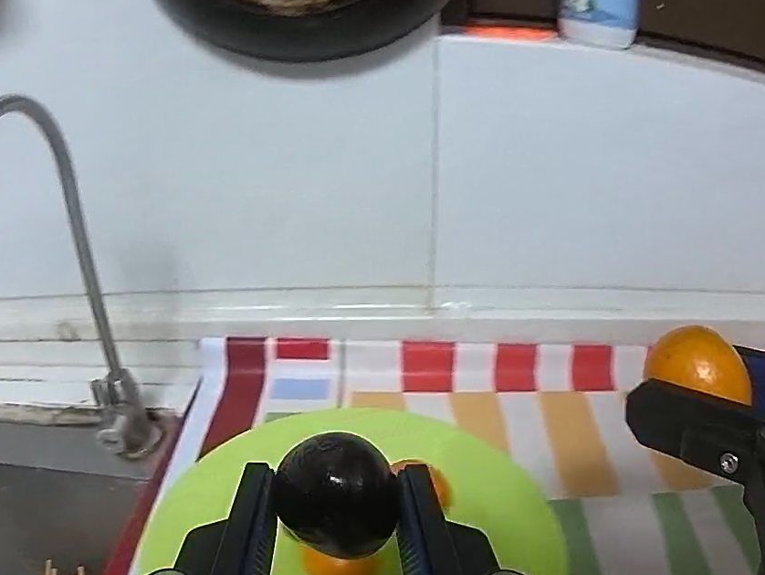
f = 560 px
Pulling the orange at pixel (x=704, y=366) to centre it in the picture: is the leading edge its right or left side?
Left.

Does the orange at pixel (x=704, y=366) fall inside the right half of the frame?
Yes.

